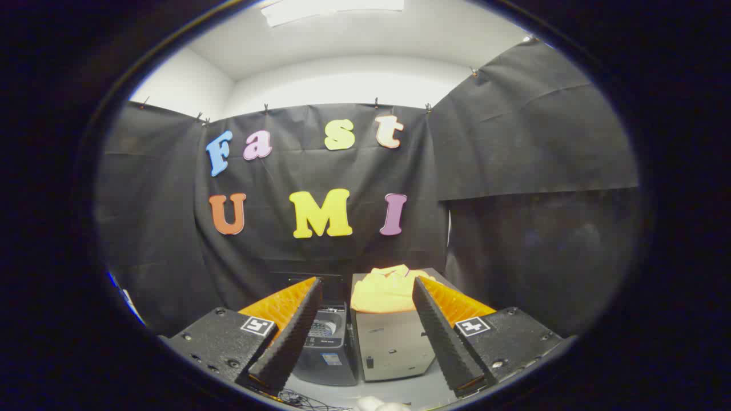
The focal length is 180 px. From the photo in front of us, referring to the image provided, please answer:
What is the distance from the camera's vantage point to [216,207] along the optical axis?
36.41 inches

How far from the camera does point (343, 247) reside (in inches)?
42.61

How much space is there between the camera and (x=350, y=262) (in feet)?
3.587

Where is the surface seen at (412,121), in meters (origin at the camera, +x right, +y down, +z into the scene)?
(0.293, -0.688, 1.133)

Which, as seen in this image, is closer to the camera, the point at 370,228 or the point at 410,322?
the point at 410,322

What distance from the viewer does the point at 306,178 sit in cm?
103.3

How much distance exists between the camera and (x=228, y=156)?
3.040 feet

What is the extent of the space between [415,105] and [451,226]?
101.9cm

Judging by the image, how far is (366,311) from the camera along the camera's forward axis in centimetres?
47.8

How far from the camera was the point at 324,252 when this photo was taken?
106.4cm

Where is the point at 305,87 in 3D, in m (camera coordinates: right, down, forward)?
(-0.483, -1.016, 1.003)

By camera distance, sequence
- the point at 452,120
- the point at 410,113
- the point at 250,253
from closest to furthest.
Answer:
1. the point at 452,120
2. the point at 250,253
3. the point at 410,113

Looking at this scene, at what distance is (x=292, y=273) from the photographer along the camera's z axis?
1.037m

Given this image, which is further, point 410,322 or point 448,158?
point 448,158

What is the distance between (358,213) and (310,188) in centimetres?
33.4

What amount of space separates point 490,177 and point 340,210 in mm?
816

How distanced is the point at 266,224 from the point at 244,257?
1.103 ft

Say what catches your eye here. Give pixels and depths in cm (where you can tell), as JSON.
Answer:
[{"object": "pale floor", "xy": [411, 391]}, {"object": "folded yellow garment", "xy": [385, 291], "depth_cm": 58.7}, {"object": "small dark-grey washing machine", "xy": [328, 354]}, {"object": "light-grey boxy cabinet", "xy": [391, 348]}]
